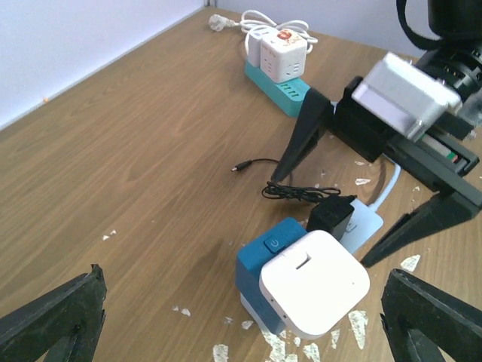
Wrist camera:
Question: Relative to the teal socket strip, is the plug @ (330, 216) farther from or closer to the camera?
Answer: Closer

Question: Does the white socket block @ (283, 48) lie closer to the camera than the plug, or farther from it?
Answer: Farther

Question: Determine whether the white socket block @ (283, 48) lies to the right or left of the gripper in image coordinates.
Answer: Right

